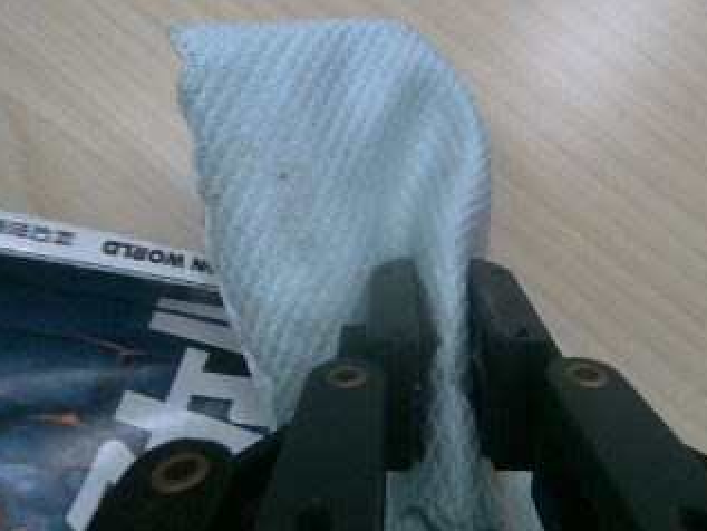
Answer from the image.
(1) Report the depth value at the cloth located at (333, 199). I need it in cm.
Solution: I'd estimate 9.3 centimetres.
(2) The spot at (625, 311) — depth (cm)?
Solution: I'd estimate 14.7 centimetres.
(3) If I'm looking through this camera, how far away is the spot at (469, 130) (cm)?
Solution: Close to 9.8 centimetres.
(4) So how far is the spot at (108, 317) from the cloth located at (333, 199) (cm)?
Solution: I'd say 7.2 centimetres.
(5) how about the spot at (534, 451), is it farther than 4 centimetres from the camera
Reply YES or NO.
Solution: YES
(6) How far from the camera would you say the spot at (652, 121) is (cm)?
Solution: About 17.1 centimetres from the camera.
